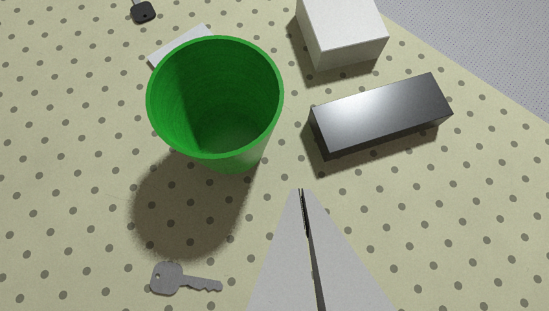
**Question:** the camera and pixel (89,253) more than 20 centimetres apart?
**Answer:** yes

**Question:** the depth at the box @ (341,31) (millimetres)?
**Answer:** Maybe 280 millimetres.

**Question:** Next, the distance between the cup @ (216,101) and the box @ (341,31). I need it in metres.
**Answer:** 0.127 metres or so.

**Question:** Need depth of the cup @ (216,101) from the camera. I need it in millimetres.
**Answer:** It's roughly 270 millimetres from the lens.

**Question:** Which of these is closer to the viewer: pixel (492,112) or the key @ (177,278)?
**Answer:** The key @ (177,278) is nearer.

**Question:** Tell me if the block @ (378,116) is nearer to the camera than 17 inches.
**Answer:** yes

